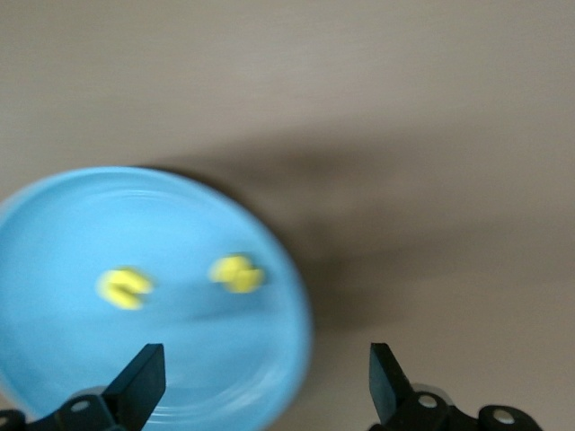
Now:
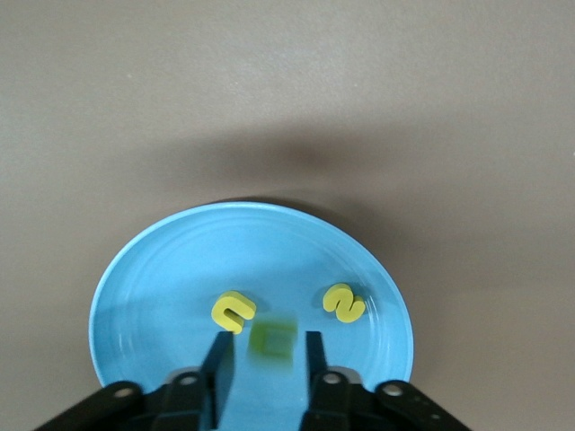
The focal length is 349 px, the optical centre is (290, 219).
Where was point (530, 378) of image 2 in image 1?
[440, 346]
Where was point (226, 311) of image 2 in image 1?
[118, 287]
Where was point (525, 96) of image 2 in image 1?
[393, 49]
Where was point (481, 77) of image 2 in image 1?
[345, 31]
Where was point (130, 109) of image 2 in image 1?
out of view
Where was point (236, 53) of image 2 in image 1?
[96, 18]
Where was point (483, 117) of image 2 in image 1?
[354, 73]
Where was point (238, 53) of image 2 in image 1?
[98, 18]
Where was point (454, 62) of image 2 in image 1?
[316, 17]
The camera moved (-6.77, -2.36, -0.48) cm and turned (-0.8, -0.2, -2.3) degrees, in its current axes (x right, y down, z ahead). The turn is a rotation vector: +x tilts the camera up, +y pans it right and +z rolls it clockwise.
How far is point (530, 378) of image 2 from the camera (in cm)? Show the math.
Match in image 1: (440, 346)
Lens distortion: small
With the camera's turn undone = (440, 346) rotated by (0.8, 0.2, 2.3) degrees = (436, 347)
Disparity in x = 436 − 530 = -94 px
Pixels from centre = 436 − 290 = 146 px
Depth = (focal length × move right − pixels from centre × move ahead) ÷ disparity = (349 × (-6.77) − 146 × (-0.48)) ÷ (-94) = (-2362.73 − (-70.08)) ÷ (-94) = -2292.65 ÷ (-94) = 24.4 cm
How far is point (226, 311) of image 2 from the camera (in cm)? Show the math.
Match in image 1: (118, 287)
Lens distortion: small
With the camera's turn undone = (118, 287) rotated by (0.8, 0.2, 2.3) degrees = (117, 275)
Disparity in x = 117 − 226 = -109 px
Pixels from centre = 117 − 290 = -173 px
Depth = (focal length × move right − pixels from centre × move ahead) ÷ disparity = (349 × (-6.77) − (-173) × (-0.48)) ÷ (-109) = (-2362.73 − 83.04) ÷ (-109) = -2445.77 ÷ (-109) = 22.4 cm
